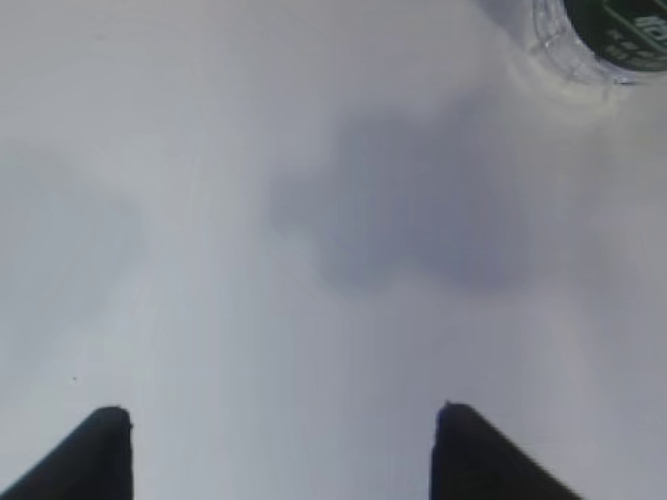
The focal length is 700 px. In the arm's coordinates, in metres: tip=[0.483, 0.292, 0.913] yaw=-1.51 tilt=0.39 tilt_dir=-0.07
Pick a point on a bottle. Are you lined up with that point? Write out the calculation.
Bottle: pixel (620, 16)
Spot straight below the gripper: (257, 363)
Gap right in the image ~ 0.107 m
Gap up in the image ~ 0.111 m
Image right, in the arm's axes = (cos(yaw), sin(yaw)) = (cos(-1.51), sin(-1.51)) = (0.061, -0.998)
Image up, in the arm's axes = (-sin(yaw), cos(yaw)) = (0.998, 0.061)
Move = gap right * image right + gap up * image up = 0.107 * (0.061, -0.998) + 0.111 * (0.998, 0.061) = (0.117, -0.100) m
Target = tip + move = (0.483, 0.292) + (0.117, -0.100) = (0.600, 0.192) m
Length of the move = sqrt(0.117**2 + (-0.100)**2) = 0.154 m
Lined up (within 0.02 m)? 0.154 >= 0.02, so no
